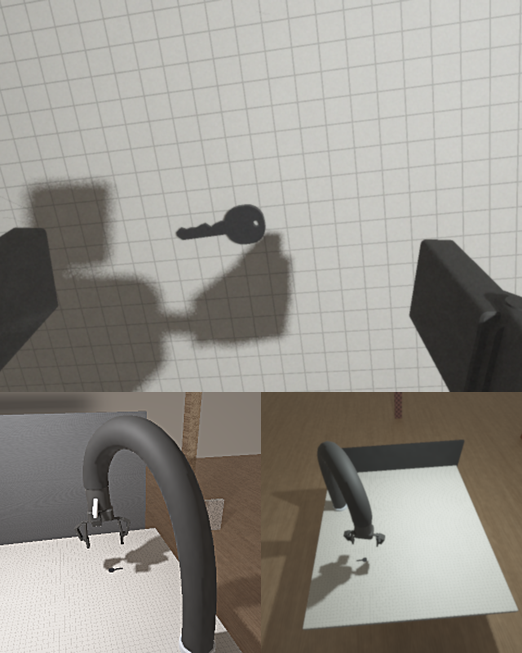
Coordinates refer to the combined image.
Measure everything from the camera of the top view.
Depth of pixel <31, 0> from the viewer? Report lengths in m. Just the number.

0.225

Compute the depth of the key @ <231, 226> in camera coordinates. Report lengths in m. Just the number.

0.239

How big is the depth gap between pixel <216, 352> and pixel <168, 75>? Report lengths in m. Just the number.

0.041

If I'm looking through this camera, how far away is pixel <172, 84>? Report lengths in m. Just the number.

0.226

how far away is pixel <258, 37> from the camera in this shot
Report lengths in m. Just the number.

0.214

